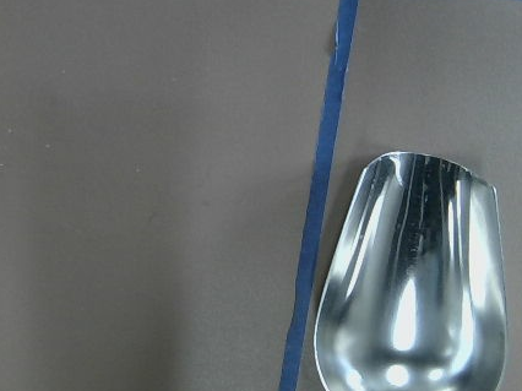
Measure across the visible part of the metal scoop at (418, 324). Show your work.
Actual span ≈ 9.9 cm
Opposite edges: (316, 324), (505, 324)
Span in pixels = 505 - 316 = 189 px
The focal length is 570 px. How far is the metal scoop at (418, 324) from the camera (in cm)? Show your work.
Depth = focal length × actual span / span in pixels = 570 × 9.9 / 189 = 29.9 cm
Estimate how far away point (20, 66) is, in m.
0.322
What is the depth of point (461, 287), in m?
0.303
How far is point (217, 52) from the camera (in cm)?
31.6
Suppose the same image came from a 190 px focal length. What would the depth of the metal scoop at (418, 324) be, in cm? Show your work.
Depth = focal length × actual span / span in pixels = 190 × 9.9 / 189 = 10.0 cm
